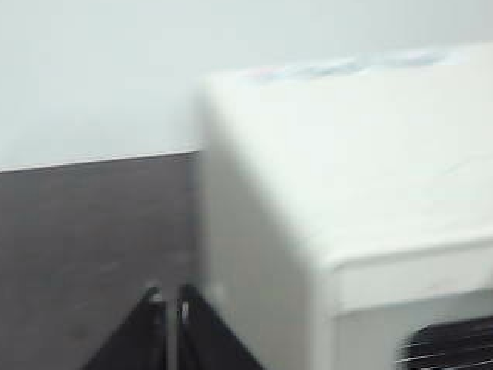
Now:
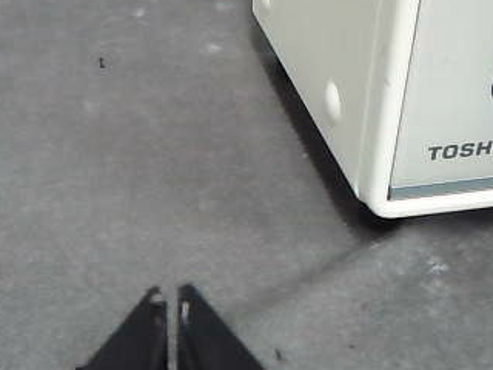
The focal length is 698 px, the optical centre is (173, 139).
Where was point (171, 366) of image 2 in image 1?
on the gripper
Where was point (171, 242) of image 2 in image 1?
out of view
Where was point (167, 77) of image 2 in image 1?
hidden
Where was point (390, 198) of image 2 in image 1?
out of view
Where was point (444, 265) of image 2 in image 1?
out of view
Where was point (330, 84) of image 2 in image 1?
out of view
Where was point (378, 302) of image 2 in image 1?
out of view
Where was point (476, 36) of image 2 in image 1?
out of view
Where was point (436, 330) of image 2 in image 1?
out of view
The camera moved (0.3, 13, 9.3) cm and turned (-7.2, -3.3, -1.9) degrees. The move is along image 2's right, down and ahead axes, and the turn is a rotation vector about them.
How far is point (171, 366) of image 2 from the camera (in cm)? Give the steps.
Match in image 1: it moves with the camera, so can't triangulate
Depth ~ 20.3 cm
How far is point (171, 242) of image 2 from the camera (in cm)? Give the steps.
Match in image 1: out of view, so can't triangulate
Depth ~ 31.5 cm
